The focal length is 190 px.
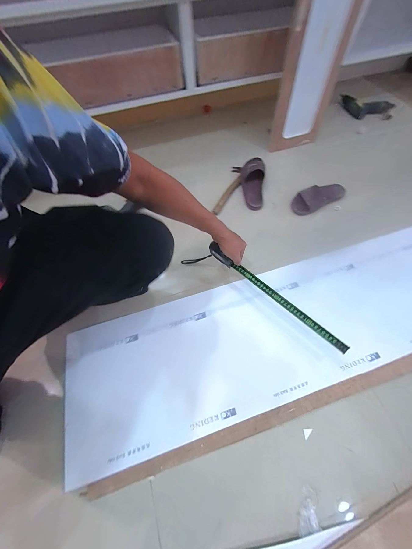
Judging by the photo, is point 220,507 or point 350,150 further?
point 350,150

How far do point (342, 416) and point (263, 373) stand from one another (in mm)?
220

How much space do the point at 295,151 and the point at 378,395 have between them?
102.0 cm

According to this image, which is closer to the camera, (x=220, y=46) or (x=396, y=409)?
(x=396, y=409)

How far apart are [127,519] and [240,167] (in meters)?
1.143

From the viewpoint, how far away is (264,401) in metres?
0.489

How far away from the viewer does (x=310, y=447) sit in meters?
0.462

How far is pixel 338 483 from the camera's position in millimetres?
426

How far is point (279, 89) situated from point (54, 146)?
3.537ft

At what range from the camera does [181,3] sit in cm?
57.6

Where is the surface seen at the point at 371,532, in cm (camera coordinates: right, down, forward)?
(33.3, 52.0, 38.7)

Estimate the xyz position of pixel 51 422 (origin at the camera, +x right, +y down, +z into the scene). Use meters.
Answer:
(-0.393, 0.377, 0.490)

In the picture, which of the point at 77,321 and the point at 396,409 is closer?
the point at 396,409

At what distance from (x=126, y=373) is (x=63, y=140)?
1.773 feet

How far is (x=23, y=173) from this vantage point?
189mm

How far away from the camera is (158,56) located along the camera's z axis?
72.4 cm

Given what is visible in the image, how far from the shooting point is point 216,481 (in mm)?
444

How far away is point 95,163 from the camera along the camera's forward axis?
24.3 cm

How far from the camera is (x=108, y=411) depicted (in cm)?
49.3

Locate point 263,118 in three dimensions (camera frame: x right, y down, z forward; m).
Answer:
(0.324, -0.876, 1.078)

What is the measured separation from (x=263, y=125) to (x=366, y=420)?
1371mm

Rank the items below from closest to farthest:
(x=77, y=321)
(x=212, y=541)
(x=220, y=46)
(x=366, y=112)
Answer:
(x=212, y=541)
(x=77, y=321)
(x=220, y=46)
(x=366, y=112)

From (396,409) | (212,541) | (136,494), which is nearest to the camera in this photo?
(212,541)
